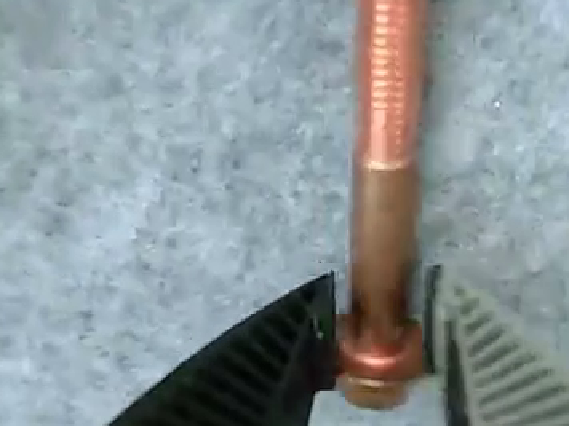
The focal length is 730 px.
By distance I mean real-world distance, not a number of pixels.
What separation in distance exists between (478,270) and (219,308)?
44 millimetres

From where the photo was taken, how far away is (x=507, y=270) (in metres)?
0.121

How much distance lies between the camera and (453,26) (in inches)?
3.83

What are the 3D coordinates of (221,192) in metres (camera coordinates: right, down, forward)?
(-0.010, -0.003, 0.113)

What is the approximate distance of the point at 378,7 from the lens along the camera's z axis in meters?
0.094

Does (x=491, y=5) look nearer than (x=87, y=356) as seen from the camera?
Yes

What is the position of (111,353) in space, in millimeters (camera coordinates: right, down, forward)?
(-30, 24, 132)

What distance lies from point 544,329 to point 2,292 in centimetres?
9.3

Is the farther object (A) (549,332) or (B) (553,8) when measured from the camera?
(A) (549,332)

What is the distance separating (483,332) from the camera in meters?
0.105

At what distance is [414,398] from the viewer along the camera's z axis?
137 millimetres

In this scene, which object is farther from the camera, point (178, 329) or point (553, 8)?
point (178, 329)

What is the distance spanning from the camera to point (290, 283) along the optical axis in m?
0.123

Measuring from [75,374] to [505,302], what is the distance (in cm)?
7.7

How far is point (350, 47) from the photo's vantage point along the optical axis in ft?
0.326

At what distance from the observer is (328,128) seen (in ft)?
0.349

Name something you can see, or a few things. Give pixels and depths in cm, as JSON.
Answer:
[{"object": "copper bolt", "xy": [387, 123], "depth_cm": 10.2}]

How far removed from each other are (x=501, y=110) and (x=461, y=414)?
0.043m
